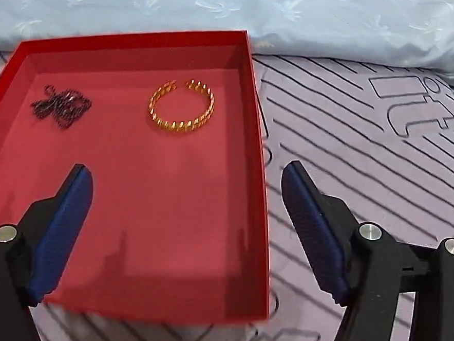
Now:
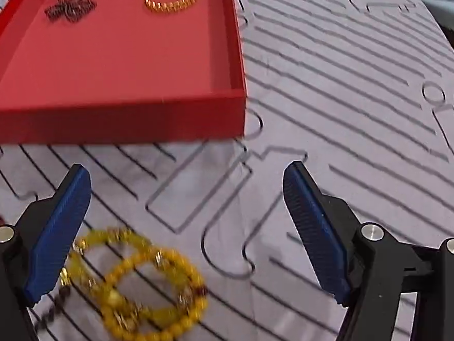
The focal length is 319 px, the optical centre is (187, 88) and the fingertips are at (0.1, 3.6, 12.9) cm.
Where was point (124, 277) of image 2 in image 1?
out of view
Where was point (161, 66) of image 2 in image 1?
[168, 217]
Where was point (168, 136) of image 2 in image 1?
[178, 317]
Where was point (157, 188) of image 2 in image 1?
out of view
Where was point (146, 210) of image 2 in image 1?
out of view
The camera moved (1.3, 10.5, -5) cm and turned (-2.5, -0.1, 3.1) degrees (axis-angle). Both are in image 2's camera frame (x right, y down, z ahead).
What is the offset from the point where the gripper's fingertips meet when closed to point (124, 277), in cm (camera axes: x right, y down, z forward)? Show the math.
In image 1: out of view, so can't triangulate
Estimated depth ≈ 16.6 cm
Right of the camera ≈ -3.8 cm
Down from the camera ≈ 11.4 cm
From the fingertips = (right, down, depth) - fingertips = (-3.8, 11.4, 16.6) - (0.1, 3.6, 12.9) = (-3.9, 7.8, 3.7) cm
Would the fingertips close on that exact spot? no
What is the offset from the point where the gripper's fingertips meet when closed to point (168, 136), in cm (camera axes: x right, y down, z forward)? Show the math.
In image 1: (178, 317)
Lens distortion: too large to triangulate
Estimated depth ≈ 21.5 cm
Right of the camera = (x - centre x) * depth / focal length = (168 - 187) * 21.5 / 319 = -1.3 cm
Down from the camera = (y - centre y) * depth / focal length = (136 - 88) * 21.5 / 319 = 3.2 cm
From the fingertips = (right, down, depth) - fingertips = (-1.3, 3.2, 21.5) - (0.1, 3.6, 12.9) = (-1.4, -0.4, 8.6) cm
Would the fingertips close on that exact spot? no
